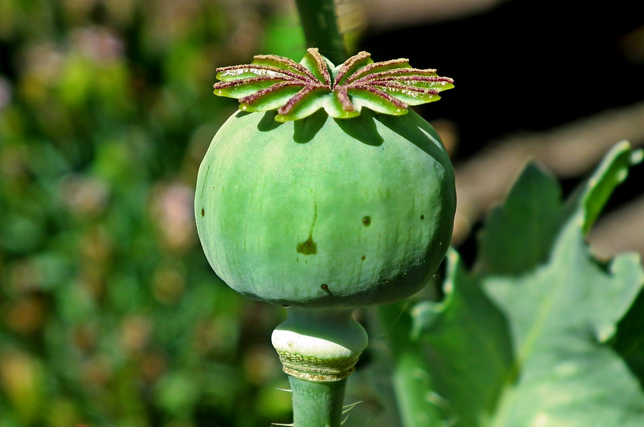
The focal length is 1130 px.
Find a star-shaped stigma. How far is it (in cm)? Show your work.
Location: (328, 86)
Edges: (214, 86), (453, 86)
Span in pixels = 453 − 214 = 239 px
Physical span ≈ 3.9 cm
Distance from the camera = focal length × physical span / span in pixels = 1130 × 3.9 / 239 = 18.4 cm
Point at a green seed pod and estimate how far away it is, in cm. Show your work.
Location: (326, 208)
Edges: (197, 210), (454, 206)
Span in pixels = √((454 − 197)² + (210 − 206)²) = 257 px
Physical span ≈ 4.2 cm
Distance from the camera = focal length × physical span / span in pixels = 1130 × 4.2 / 257 = 18.5 cm
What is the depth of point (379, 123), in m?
0.185
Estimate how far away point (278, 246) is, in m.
0.183
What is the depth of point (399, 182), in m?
0.182
